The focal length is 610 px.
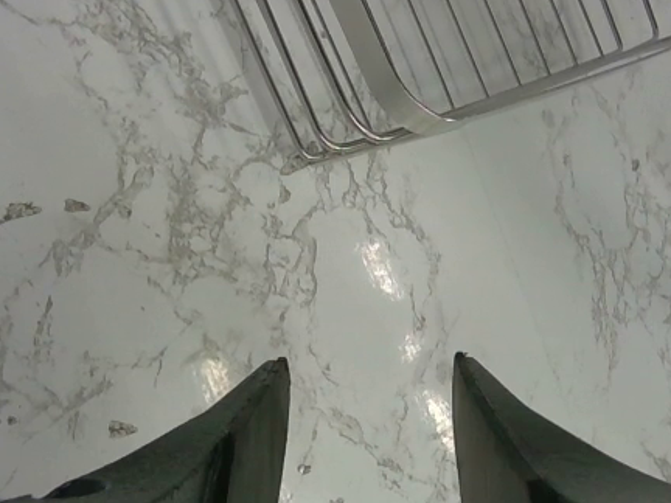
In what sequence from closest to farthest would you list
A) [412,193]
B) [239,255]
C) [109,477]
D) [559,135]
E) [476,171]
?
[109,477] < [239,255] < [412,193] < [476,171] < [559,135]

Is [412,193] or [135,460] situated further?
[412,193]

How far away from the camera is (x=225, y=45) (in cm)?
29.7

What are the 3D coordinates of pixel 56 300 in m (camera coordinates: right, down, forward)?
(-0.107, 0.019, 0.239)

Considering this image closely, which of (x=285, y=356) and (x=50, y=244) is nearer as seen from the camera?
(x=50, y=244)

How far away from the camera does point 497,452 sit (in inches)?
3.48

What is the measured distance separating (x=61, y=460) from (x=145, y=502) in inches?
7.42

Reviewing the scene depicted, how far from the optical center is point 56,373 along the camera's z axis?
0.234 m

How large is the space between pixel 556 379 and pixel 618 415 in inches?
2.54

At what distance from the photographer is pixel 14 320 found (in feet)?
0.757

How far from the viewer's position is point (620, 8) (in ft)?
1.568

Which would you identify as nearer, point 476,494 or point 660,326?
point 476,494

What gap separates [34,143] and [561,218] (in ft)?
1.001

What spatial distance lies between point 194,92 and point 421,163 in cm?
12.8

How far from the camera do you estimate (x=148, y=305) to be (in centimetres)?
25.6

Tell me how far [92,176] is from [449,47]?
22.4cm

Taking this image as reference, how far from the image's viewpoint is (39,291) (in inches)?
9.33

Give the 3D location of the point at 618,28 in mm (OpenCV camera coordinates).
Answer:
(221, -174, 472)

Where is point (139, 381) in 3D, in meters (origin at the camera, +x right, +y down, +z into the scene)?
(-0.079, 0.053, 0.247)

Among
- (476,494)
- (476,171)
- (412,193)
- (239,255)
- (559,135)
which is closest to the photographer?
(476,494)

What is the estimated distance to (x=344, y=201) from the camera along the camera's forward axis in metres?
0.313

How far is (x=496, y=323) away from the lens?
1.145 ft

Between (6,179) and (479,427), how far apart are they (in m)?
0.209
